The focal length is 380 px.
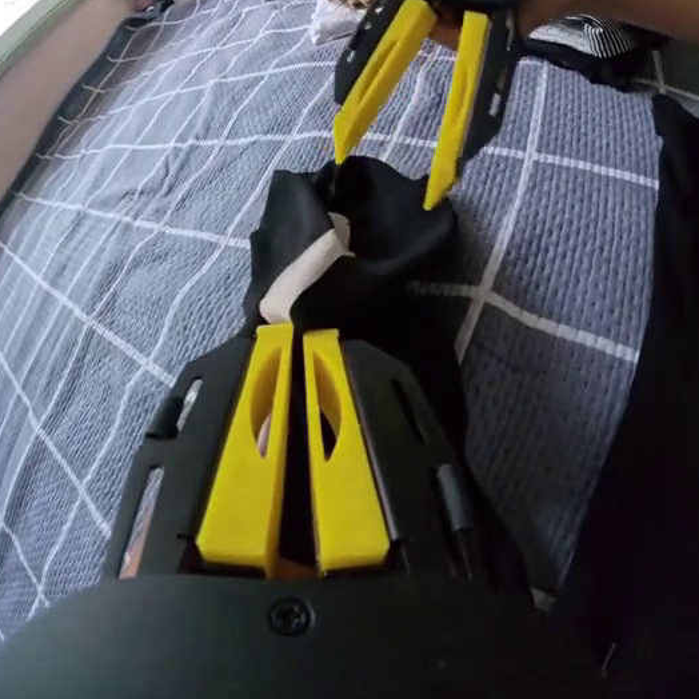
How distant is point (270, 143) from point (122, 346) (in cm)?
38.5

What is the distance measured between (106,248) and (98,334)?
0.197 m

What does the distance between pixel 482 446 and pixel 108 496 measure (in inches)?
16.29

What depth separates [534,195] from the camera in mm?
354

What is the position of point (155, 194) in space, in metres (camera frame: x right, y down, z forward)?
(-0.358, -0.291, 0.601)

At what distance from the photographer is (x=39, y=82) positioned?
3.110 feet

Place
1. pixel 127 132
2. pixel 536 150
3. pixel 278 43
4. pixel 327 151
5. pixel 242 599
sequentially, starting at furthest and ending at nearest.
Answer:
pixel 127 132
pixel 278 43
pixel 327 151
pixel 536 150
pixel 242 599

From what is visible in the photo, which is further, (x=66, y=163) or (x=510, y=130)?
(x=66, y=163)

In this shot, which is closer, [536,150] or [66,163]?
[536,150]

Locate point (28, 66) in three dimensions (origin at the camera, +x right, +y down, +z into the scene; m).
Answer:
(-1.281, -1.168, 0.875)

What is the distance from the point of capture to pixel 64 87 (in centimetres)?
105.0

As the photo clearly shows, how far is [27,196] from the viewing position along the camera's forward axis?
37.93 inches

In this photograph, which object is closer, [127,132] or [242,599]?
[242,599]

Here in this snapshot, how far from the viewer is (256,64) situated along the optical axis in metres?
0.653

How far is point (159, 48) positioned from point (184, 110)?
0.752 meters

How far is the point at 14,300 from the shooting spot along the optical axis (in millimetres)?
685

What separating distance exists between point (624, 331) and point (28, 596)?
82.5 cm

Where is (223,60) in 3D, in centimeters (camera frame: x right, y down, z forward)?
(-29.4, -72.4, 73.1)

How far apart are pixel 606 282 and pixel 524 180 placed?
14.3 cm

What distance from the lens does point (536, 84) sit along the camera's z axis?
397 millimetres

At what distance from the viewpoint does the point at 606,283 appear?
29.8 centimetres

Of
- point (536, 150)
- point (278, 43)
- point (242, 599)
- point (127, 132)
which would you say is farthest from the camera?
point (127, 132)

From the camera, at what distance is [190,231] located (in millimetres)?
516
